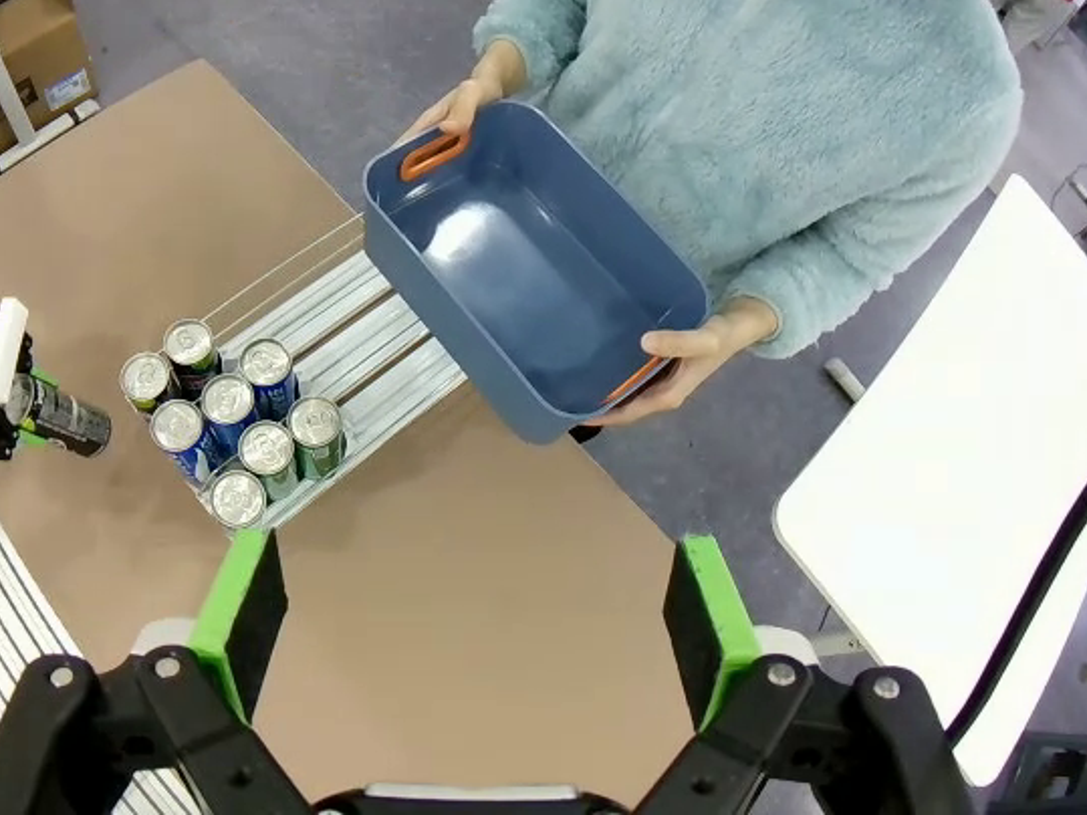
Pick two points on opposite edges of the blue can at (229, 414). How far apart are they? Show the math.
Actual size ~ 4.9 cm
Edge pixels: (207, 424), (254, 405)
Apparent size = sqrt((254 - 207)**2 + (424 - 405)**2) = 51 px
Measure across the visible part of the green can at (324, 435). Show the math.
Actual size ~ 4.8 cm
Edge pixels: (294, 443), (343, 431)
Apparent size = sqrt((343 - 294)**2 + (443 - 431)**2) = 50 px
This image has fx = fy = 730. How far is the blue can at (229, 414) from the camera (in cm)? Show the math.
Distance from the camera = focal length * actual size / apparent size = 730 * 4.9 / 51 = 70.1 cm
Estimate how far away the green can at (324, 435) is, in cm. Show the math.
Distance from the camera = focal length * actual size / apparent size = 730 * 4.8 / 50 = 70.1 cm
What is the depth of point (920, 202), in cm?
56.9
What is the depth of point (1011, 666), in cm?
81.7
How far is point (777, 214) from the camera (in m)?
0.651
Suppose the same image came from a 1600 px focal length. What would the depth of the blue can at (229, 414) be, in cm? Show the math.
Distance from the camera = focal length * actual size / apparent size = 1600 * 4.9 / 51 = 153.7 cm
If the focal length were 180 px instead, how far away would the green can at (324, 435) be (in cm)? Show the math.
Distance from the camera = focal length * actual size / apparent size = 180 * 4.8 / 50 = 17.3 cm
